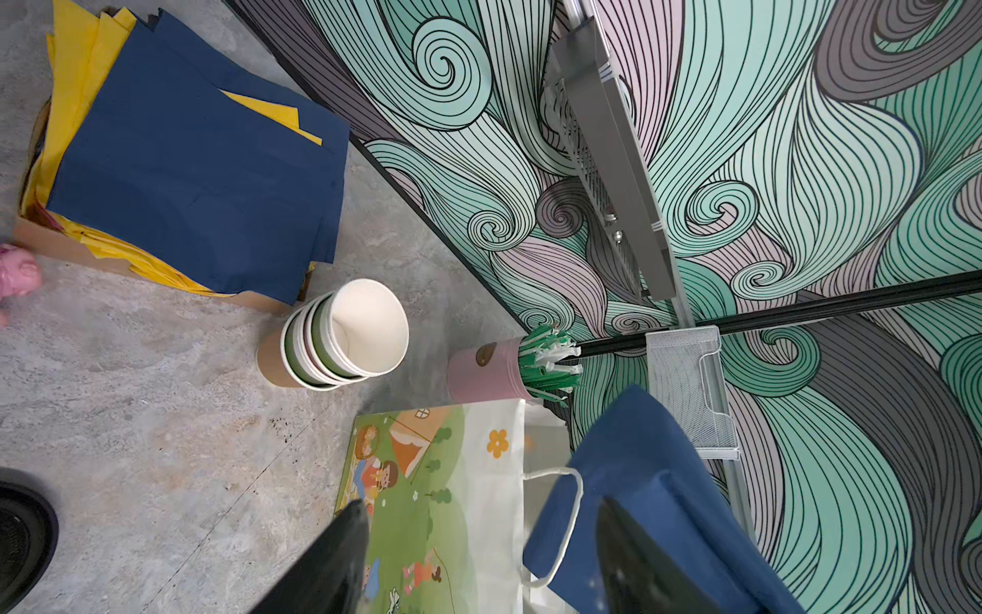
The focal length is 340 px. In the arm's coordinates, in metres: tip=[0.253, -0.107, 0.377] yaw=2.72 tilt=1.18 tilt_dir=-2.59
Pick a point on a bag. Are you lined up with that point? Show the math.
Bag: pixel (434, 465)
Where the gripper would land if it went straight down: (130, 490)
Offset right in the image ~ 0.204 m
Offset up in the image ~ 0.018 m
Image right, in the arm's axes = (cos(yaw), sin(yaw)) = (cos(2.72), sin(2.72)) = (-0.912, 0.409)
Image up, in the arm's axes = (-sin(yaw), cos(yaw)) = (-0.409, -0.912)
Move = offset right * image right + offset up * image up = 0.204 * (-0.912, 0.409) + 0.018 * (-0.409, -0.912) = (-0.193, 0.067) m
New position = tip + move = (0.253, -0.107) + (-0.193, 0.067) = (0.060, -0.040) m
Distance to move = sqrt((-0.193)**2 + 0.067**2) = 0.204 m
Lined up (within 0.02 m)? 0.204 >= 0.02, so no
